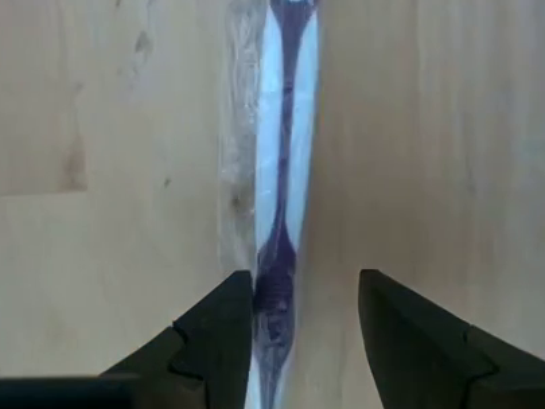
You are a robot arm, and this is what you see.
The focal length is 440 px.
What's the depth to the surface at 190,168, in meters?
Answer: Depth: 0.118 m.
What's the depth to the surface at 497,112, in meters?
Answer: Depth: 0.102 m.
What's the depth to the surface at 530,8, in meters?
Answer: Depth: 0.096 m.
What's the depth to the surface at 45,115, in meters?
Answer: Depth: 0.123 m.
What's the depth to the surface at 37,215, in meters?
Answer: Depth: 0.130 m.
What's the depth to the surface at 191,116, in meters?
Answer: Depth: 0.115 m.
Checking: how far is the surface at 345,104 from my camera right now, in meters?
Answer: 0.108 m or so.
